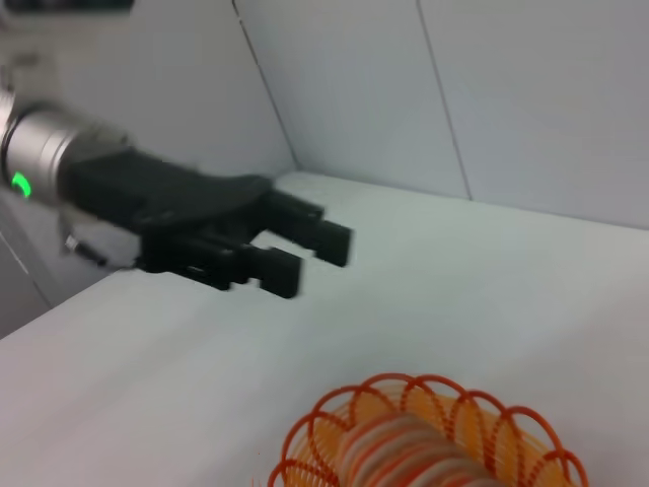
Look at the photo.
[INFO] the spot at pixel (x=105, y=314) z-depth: 783 millimetres
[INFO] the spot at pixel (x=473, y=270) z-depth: 555 millimetres
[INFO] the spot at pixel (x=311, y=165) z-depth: 976 millimetres
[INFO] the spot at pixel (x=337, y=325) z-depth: 559 millimetres
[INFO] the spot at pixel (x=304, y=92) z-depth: 871 millimetres
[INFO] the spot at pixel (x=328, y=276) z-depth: 647 millimetres
